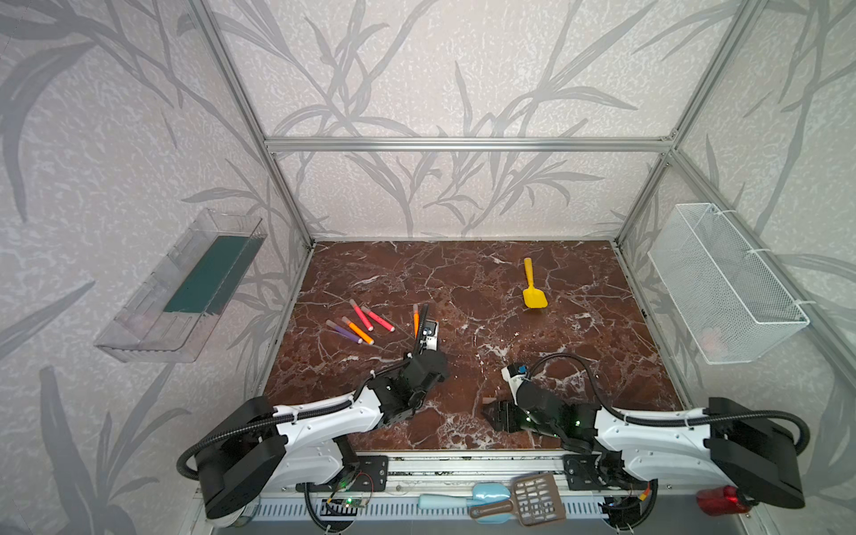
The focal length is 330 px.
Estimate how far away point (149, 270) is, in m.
0.624
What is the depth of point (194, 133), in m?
0.733
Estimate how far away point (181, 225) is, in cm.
69.5
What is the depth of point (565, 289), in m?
1.098
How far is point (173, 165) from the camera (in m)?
0.675
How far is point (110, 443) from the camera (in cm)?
55.3
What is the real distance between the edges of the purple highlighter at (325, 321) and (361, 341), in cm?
13.5
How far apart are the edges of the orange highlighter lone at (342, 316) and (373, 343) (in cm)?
13.6
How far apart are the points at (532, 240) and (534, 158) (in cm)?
32.4
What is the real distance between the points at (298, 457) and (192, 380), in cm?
37.6
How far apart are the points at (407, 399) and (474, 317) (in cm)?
43.6
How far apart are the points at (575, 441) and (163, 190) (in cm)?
93.7
